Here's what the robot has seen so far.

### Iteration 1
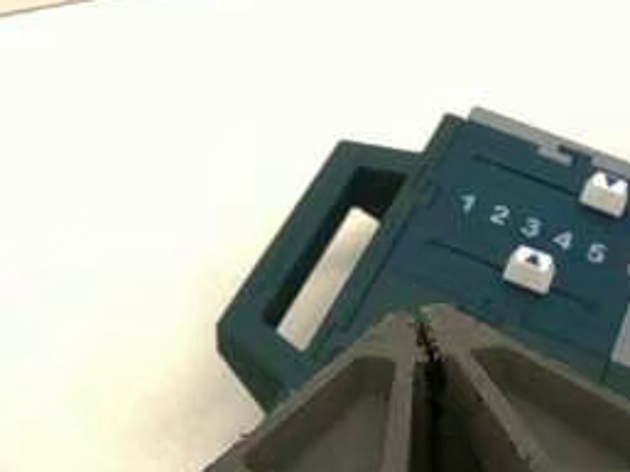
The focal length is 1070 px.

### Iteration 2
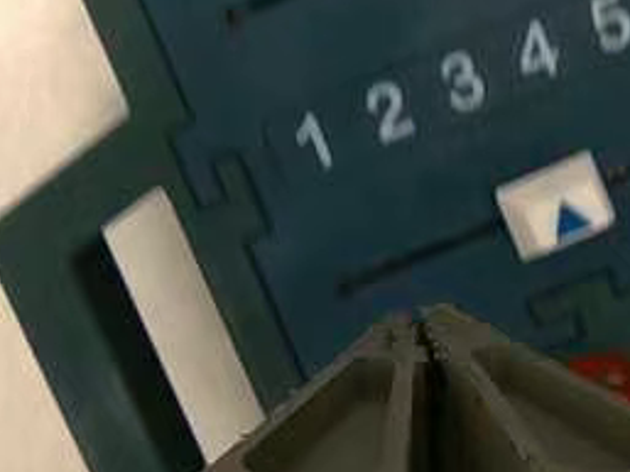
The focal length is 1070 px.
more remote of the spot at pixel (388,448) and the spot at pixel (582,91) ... The spot at pixel (582,91).
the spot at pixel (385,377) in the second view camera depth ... 0.112 meters.
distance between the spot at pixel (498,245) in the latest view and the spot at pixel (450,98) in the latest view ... 0.030 meters.
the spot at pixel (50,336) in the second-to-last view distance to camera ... 0.528 meters.
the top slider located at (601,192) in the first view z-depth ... 0.469 meters.
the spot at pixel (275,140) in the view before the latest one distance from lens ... 0.615 meters.
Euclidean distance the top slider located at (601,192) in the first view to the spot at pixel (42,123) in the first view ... 0.323 meters.
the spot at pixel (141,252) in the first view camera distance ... 0.562 meters.
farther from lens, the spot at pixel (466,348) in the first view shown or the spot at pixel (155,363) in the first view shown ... The spot at pixel (155,363) in the first view shown.
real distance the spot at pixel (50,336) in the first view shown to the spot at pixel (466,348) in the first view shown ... 0.435 meters.
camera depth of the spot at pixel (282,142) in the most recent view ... 0.200 meters.
